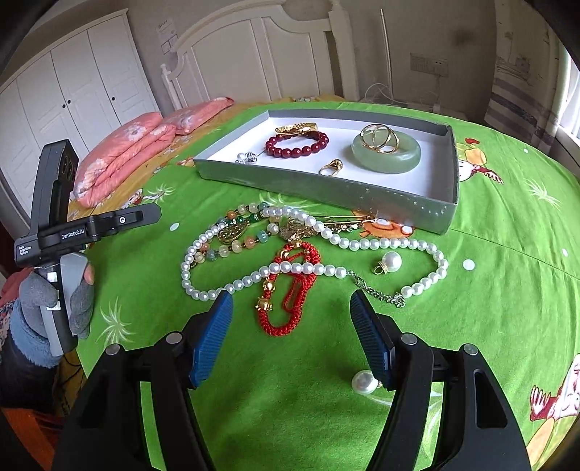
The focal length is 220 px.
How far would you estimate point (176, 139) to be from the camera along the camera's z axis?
1.095 m

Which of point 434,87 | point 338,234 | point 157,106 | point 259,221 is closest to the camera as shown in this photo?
point 338,234

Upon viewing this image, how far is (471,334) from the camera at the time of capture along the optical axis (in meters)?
0.094

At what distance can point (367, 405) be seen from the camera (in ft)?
0.287

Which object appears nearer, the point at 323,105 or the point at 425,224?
the point at 425,224

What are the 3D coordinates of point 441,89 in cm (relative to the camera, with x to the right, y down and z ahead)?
(66.3, -66.4, 65.0)

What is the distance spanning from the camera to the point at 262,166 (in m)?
0.199

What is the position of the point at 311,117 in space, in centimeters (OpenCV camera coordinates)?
(3.1, -18.8, 30.9)

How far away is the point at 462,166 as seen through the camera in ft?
0.633

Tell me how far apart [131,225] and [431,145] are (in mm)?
340

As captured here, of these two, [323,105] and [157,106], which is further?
[157,106]

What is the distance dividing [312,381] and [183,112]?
176.5 centimetres

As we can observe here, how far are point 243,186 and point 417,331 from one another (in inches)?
8.47

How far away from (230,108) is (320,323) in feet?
4.762

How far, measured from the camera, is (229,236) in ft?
0.602

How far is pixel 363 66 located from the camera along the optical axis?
2.513ft

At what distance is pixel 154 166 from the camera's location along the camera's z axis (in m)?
0.885

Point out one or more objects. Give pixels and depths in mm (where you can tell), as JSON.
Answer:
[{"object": "red cord bracelet", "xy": [293, 291]}, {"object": "grey cardboard tray", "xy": [363, 188], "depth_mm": 157}]
